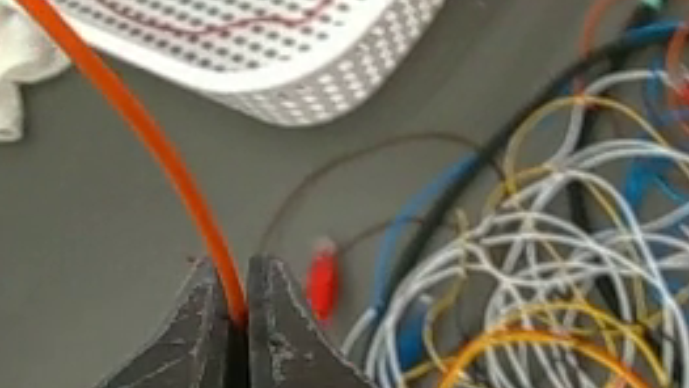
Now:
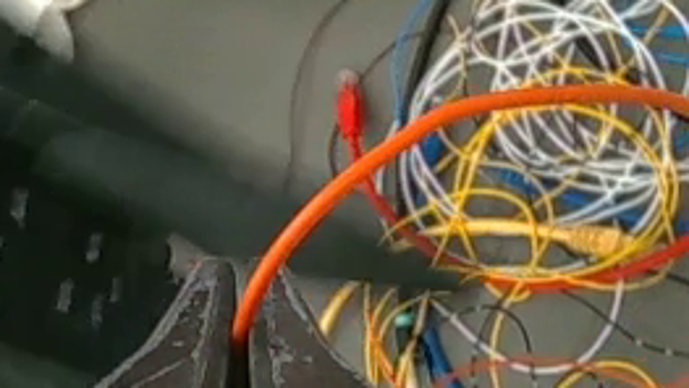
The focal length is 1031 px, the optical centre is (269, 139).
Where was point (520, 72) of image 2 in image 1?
[526, 294]
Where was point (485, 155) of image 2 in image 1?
[468, 377]
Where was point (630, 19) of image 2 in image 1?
[665, 270]
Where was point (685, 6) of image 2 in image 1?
out of view
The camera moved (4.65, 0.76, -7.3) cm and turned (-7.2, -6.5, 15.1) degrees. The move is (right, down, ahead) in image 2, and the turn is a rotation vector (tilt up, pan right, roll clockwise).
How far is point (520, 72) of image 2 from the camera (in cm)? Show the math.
Match in image 1: (526, 294)
Lens distortion: small
With the camera's turn undone = (526, 294) rotated by (7.2, 6.5, -15.1) degrees = (667, 78)
Disparity in x = 667 - 520 = 147 px
Pixels from centre = 667 - 269 = 398 px
Depth = (focal length × move right - pixels from centre × move ahead) / disparity = (1031 × 4.65 - 398 × (-7.3)) / 147 = (4794.15 - (-2905.4)) / 147 = 7699.55 / 147 = 52.4 cm
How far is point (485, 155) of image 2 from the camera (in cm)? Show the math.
Match in image 1: (468, 377)
Lens distortion: small
With the camera's turn undone = (468, 377) rotated by (7.2, 6.5, -15.1) degrees = (626, 175)
Disparity in x = 626 - 485 = 141 px
Pixels from centre = 626 - 269 = 357 px
Depth = (focal length × move right - pixels from centre × move ahead) / disparity = (1031 × 4.65 - 357 × (-7.3)) / 141 = (4794.15 - (-2606.1)) / 141 = 7400.25 / 141 = 52.5 cm
